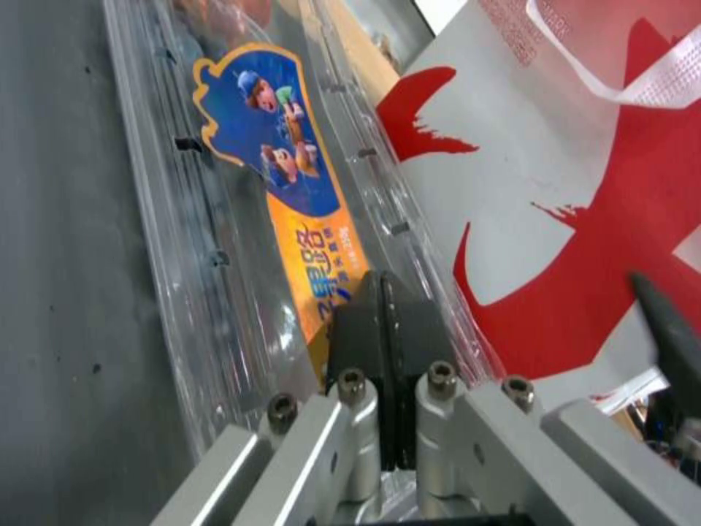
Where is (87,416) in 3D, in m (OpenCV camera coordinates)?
(-0.070, 0.030, 0.092)

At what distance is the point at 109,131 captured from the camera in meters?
0.134

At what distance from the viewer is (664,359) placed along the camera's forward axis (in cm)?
17.2

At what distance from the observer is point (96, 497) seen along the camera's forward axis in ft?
0.284

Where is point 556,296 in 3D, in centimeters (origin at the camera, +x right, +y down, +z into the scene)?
(14.3, 1.7, 24.6)

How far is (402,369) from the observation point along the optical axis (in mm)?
102

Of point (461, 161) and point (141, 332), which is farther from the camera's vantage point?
point (461, 161)

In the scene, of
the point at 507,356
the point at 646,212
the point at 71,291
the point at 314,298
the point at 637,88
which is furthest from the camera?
the point at 507,356

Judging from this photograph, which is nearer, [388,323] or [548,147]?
[388,323]

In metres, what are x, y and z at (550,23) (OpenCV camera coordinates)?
(0.151, -0.136, 0.264)

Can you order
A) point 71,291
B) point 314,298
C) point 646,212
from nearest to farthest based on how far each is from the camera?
point 71,291 < point 314,298 < point 646,212

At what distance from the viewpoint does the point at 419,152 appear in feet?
1.111

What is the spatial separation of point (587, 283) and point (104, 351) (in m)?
0.266

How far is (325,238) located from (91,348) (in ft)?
0.283

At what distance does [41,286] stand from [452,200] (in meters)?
0.275

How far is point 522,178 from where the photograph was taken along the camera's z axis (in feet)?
0.871

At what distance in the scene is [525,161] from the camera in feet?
0.870

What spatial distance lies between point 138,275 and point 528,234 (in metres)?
0.248

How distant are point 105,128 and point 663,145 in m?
0.295

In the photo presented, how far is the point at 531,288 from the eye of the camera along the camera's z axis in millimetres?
256

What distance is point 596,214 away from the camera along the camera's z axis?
9.18 inches

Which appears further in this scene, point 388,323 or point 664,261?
point 664,261

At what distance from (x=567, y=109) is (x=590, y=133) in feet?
0.070
